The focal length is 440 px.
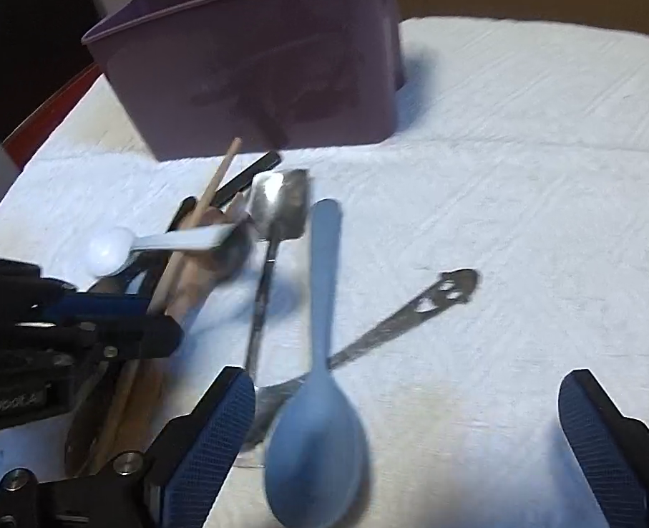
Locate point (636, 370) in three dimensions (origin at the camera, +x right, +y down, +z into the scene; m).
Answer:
(0.121, 0.044, 0.139)

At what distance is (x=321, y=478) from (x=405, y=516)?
0.108 feet

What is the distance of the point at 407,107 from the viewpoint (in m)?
0.26

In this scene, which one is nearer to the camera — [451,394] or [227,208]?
[451,394]

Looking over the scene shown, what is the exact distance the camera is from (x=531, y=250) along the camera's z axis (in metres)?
0.18

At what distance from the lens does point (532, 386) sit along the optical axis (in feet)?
0.49

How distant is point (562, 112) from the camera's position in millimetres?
227

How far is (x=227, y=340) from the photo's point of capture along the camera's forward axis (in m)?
0.20

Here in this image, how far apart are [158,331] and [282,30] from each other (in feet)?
0.49

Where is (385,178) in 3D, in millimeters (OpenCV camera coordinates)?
(32, -46, 229)

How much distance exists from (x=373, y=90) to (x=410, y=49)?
0.12 m

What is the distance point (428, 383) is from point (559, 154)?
0.14m

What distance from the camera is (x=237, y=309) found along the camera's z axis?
0.679ft

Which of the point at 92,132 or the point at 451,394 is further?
the point at 92,132

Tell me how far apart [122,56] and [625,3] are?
635mm

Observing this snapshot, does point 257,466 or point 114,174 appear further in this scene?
point 114,174

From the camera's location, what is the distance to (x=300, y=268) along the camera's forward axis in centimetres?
21.1

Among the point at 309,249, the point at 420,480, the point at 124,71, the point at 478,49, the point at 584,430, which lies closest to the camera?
the point at 584,430

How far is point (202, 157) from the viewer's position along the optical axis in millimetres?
284

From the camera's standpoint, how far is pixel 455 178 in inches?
8.54

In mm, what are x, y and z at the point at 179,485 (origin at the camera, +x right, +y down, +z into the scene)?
(-30, 43, 76)

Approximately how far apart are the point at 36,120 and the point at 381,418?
237.6 centimetres

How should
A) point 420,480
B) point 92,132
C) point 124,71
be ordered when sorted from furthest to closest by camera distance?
point 92,132 > point 124,71 > point 420,480
